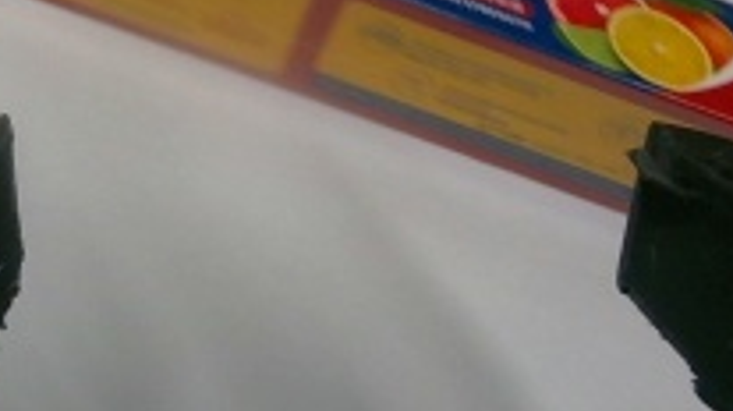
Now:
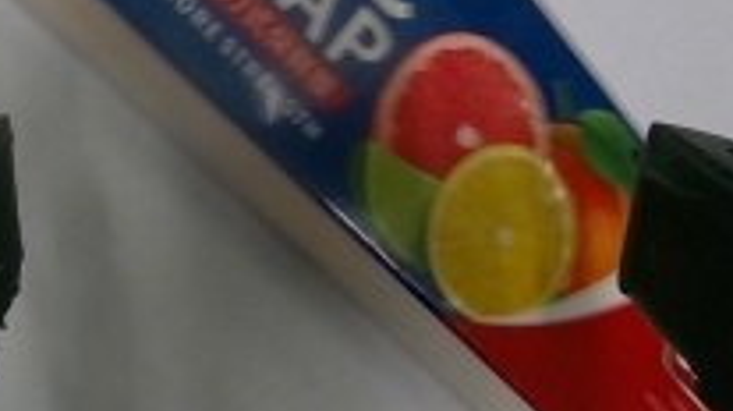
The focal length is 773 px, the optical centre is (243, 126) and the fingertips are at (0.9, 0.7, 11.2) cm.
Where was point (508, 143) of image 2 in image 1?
[626, 7]
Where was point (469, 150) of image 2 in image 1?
[610, 15]
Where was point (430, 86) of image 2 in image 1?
out of view
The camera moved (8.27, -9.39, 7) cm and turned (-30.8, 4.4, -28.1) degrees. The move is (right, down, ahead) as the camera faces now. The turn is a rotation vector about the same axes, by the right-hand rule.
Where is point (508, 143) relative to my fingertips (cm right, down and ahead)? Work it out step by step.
Same point in image 1: (626, 7)
Lens distortion: small
Without the rotation = (626, 7) rotated by (30.8, -4.4, 28.1) degrees = (737, -234)
Disparity in y = -234 - 143 = -377 px
Pixels from centre = -234 - 126 = -360 px
Depth = (focal length * move down - pixels from centre * move ahead) / disparity = (773 * (-9.39) - (-360) * 7) / (-377) = (-7258.47 - (-2520)) / (-377) = -4738.47 / (-377) = 12.6 cm
Right of the camera = (x - centre x) * depth / focal length = (508 - 243) * 12.6 / 773 = 4.3 cm
Down from the camera = (y - centre y) * depth / focal length = (143 - 126) * 12.6 / 773 = 0.3 cm
From the fingertips = (right, down, depth) - fingertips = (4.3, 0.3, 12.6) - (0.9, 0.7, 11.2) = (3.4, -0.4, 1.4) cm
Between the fingers? maybe
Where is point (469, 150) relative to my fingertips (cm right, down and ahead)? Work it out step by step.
Same point in image 1: (610, 15)
Lens distortion: small
Without the rotation = (610, 15) rotated by (30.8, -4.4, 28.1) degrees = (717, -235)
Disparity in y = -235 - 150 = -385 px
Pixels from centre = -235 - 126 = -361 px
Depth = (focal length * move down - pixels from centre * move ahead) / disparity = (773 * (-9.39) - (-361) * 7) / (-385) = (-7258.47 - (-2527)) / (-385) = -4731.47 / (-385) = 12.3 cm
Right of the camera = (x - centre x) * depth / focal length = (469 - 243) * 12.3 / 773 = 3.6 cm
Down from the camera = (y - centre y) * depth / focal length = (150 - 126) * 12.3 / 773 = 0.4 cm
From the fingertips = (right, down, depth) - fingertips = (3.6, 0.4, 12.3) - (0.9, 0.7, 11.2) = (2.7, -0.3, 1.1) cm
Between the fingers? maybe
